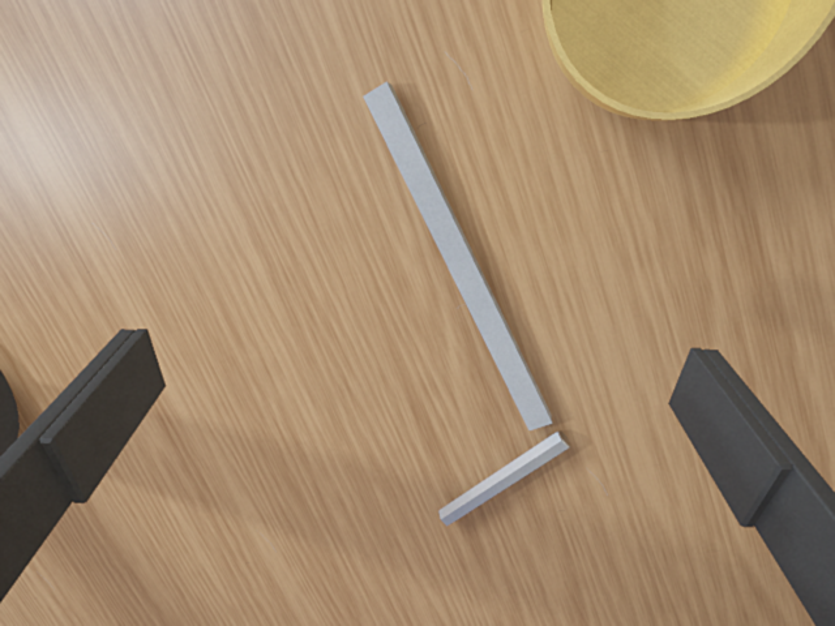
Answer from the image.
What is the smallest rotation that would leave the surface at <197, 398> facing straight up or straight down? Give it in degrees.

0

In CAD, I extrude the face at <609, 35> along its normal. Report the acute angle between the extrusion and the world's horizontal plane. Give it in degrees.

90

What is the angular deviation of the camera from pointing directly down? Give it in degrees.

22

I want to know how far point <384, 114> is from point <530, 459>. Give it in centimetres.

14.2

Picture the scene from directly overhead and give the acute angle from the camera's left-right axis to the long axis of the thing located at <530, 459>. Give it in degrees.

45

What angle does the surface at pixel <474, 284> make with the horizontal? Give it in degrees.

1

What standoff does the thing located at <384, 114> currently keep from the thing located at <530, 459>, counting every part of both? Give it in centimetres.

0.6

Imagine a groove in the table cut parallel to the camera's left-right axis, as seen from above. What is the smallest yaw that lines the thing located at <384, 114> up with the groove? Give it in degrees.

62

